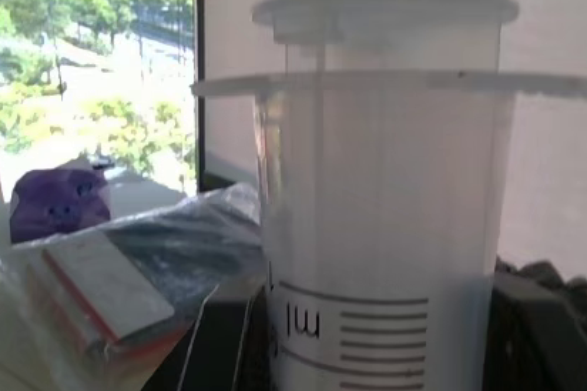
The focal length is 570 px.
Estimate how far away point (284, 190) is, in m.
0.077
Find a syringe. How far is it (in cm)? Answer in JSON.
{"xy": [368, 334], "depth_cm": 7.6}
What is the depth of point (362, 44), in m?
0.072
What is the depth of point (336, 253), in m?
0.075
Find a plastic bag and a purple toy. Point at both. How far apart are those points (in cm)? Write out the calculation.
Plastic bag: at (138, 277), depth ≈ 51.5 cm
Purple toy: at (59, 200), depth ≈ 62.2 cm
Difference in the image plane ≈ 14.7 cm
Depth difference = 62.2 − 51.5 = 10.7 cm
Distance = √(difference in the image plane² + depth difference²) = √(14.7² + 10.7²) = 18.2 cm
